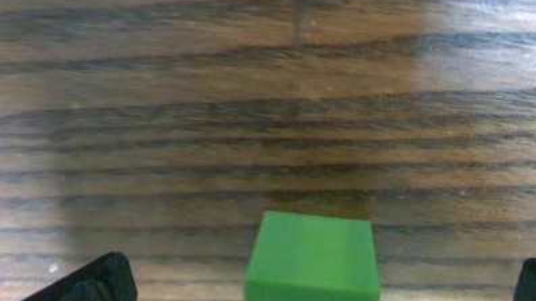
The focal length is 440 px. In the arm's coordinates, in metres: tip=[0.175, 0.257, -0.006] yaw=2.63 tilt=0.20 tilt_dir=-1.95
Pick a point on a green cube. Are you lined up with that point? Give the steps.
Green cube: pixel (312, 294)
Going straight down, the gripper lands at: (323, 280)
Error right in the image ≈ -0.002 m
Error up in the image ≈ 0.007 m, after correcting for the viewing angle (in raw pixels, the point is below the landing spot)
Image right, in the arm's axes = (cos(yaw), sin(yaw)) = (cos(2.63), sin(2.63)) = (-0.872, 0.490)
Image up, in the arm's axes = (-sin(yaw), cos(yaw)) = (-0.490, -0.872)
Move = error right * image right + error up * image up = -0.002 * (-0.872, 0.490) + 0.007 * (-0.490, -0.872) = (-0.002, -0.007) m
New position = tip + move = (0.175, 0.257) + (-0.002, -0.007) = (0.173, 0.250) m
Length of the move = sqrt((-0.002)^2 + (-0.007)^2) = 0.007 m
Lined up (within 0.02 m)? 0.007 < 0.02, so yes
